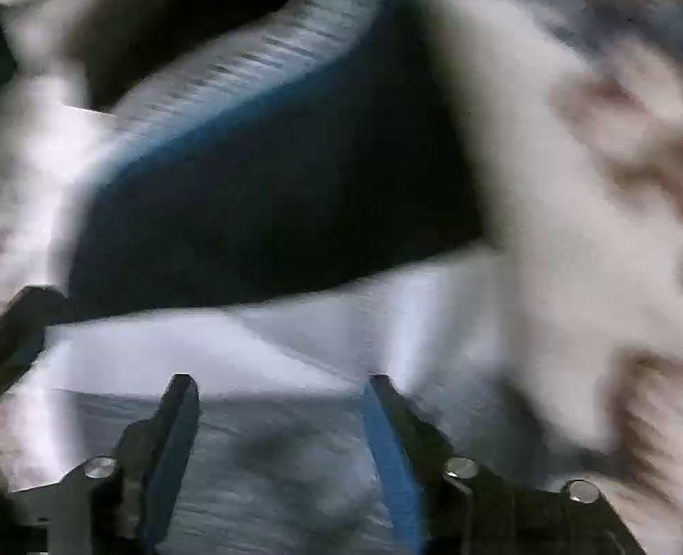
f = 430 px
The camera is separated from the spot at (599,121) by 4.9 inches.
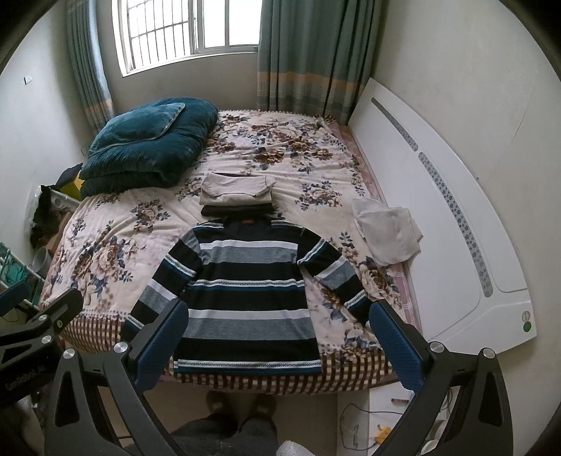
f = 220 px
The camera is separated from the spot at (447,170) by 28.2 inches.
